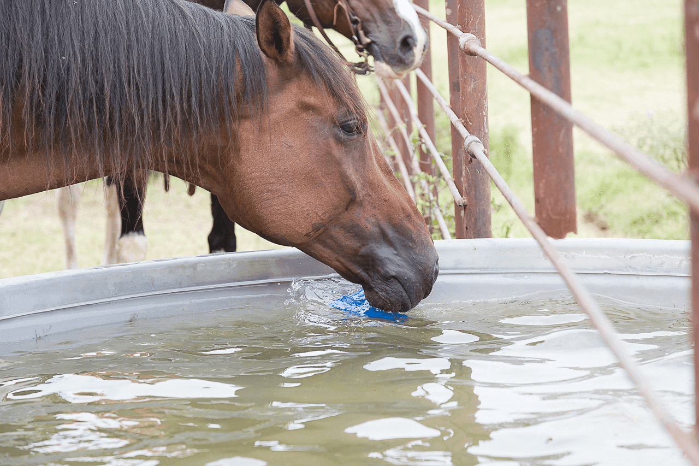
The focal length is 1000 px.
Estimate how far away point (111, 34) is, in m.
1.583
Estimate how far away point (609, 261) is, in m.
1.900
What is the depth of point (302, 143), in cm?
172.7
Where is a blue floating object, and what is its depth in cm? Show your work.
Pixel: (363, 307)
Edge pixels: (331, 301), (406, 319)
Size in the image = √((406 - 331)² + (319 - 301)²) = 77 px
Physical size ≈ 15.0 cm
Depth = focal length × physical size / size in the image = 1000 × 15.0 / 77 = 194.8 cm
